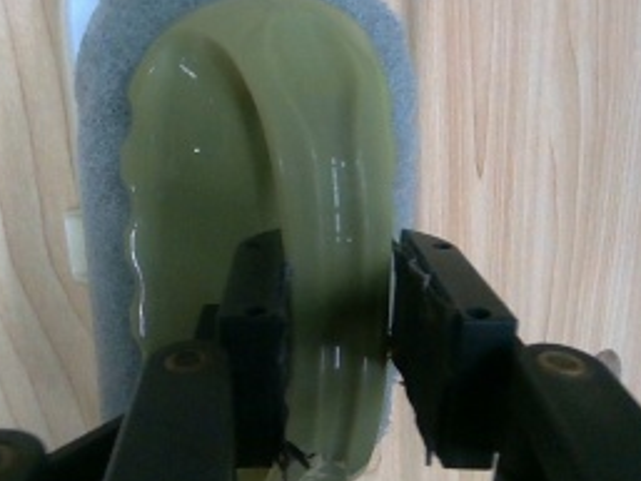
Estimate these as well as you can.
Relative to the camera, pixel 96,355 sits at a depth of 137mm.
From the viewpoint of this photo, pixel 58,43 is 130mm away.
When pixel 515,257 and pixel 340,300 are compared by distance to the camera, the closer is pixel 340,300.
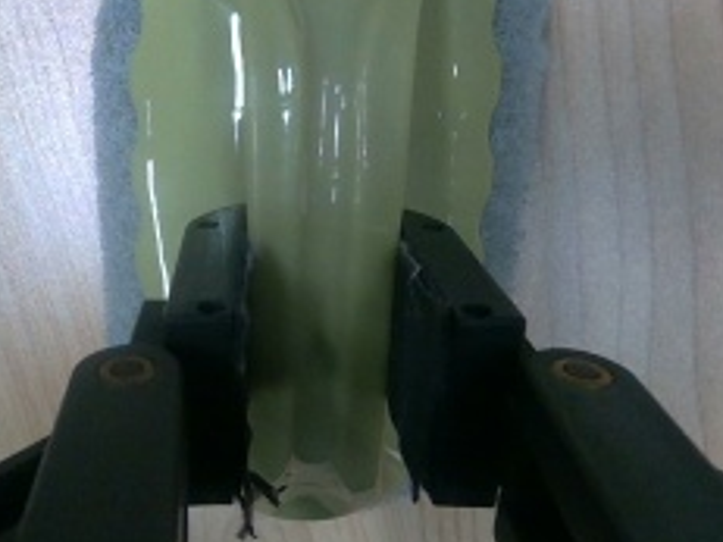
Relative to the camera, the translucent yellow-green handle near 320,48 sits at a depth of 86mm.
From the viewpoint of this photo, pixel 86,42 is 129mm away.
When pixel 674,195 and pixel 298,424 are compared by distance to the camera, the closer is pixel 298,424.
